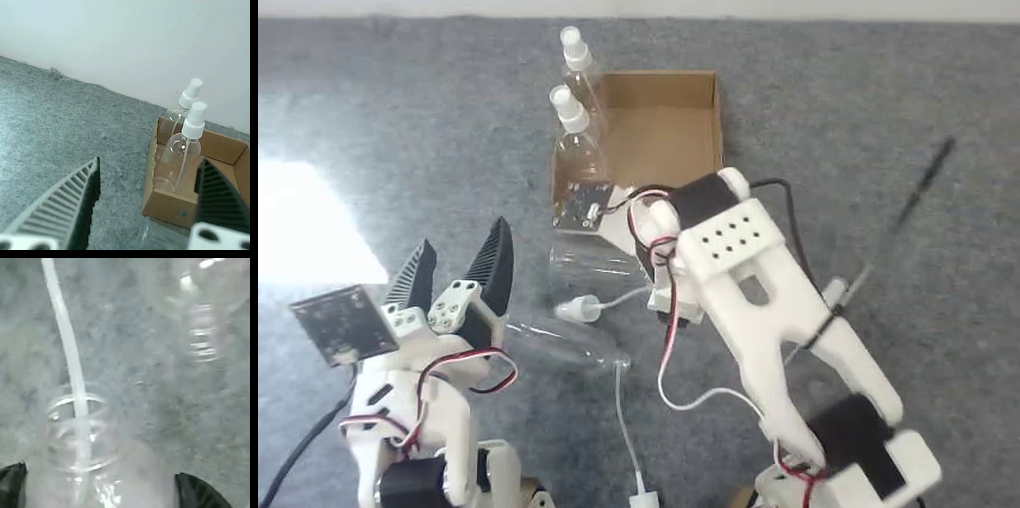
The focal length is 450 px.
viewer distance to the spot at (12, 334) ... 182 millimeters
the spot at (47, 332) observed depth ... 183 millimeters
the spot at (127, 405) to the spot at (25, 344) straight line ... 51 millimeters
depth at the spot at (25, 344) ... 184 millimeters
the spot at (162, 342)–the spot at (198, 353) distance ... 16 millimeters
